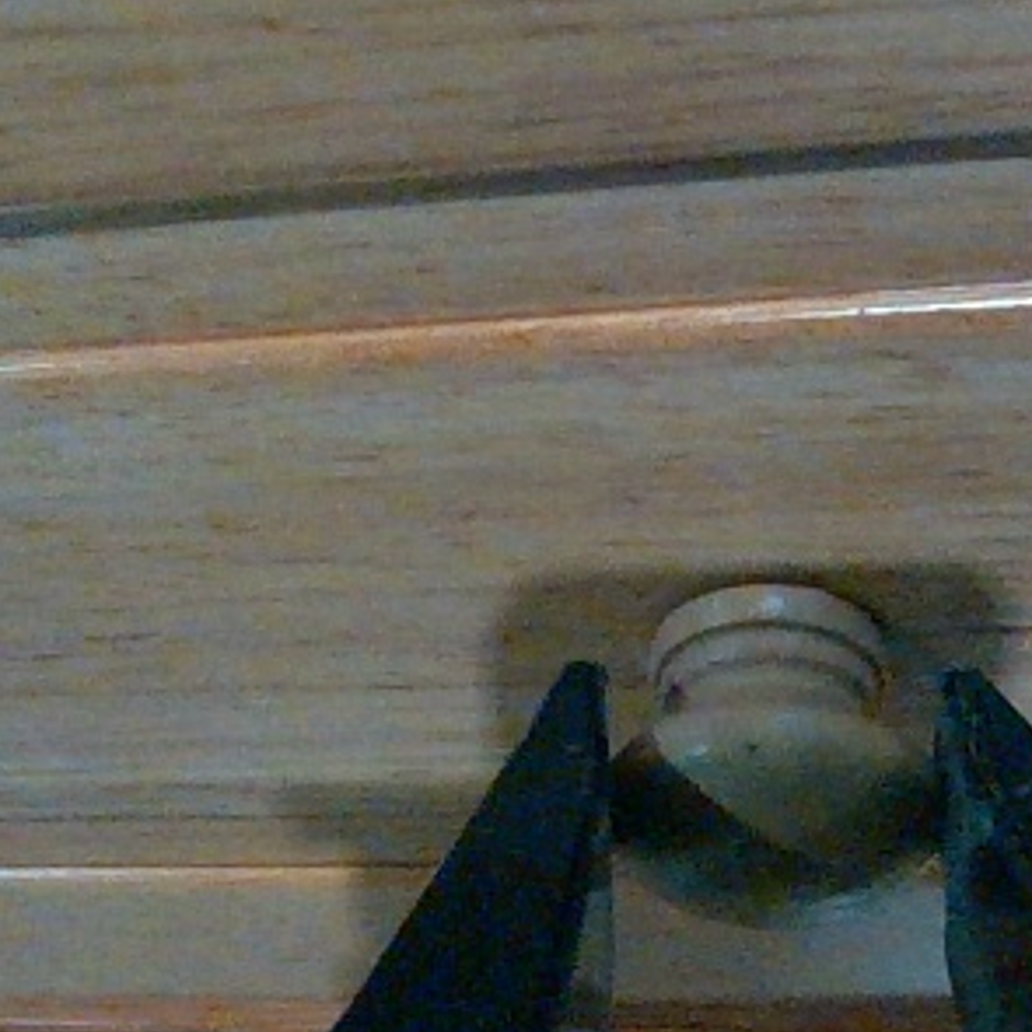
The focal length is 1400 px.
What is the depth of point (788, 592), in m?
0.10
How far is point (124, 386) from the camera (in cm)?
9.3
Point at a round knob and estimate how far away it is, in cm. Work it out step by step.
Location: (771, 799)
Edges: (704, 596), (810, 911)
Apparent size = sqrt((810 - 704)^2 + (911 - 596)^2) = 332 px
Actual size ≈ 2.3 cm
Depth = focal length * actual size / apparent size = 1400 * 2.3 / 332 = 9.7 cm
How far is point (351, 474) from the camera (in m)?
0.10
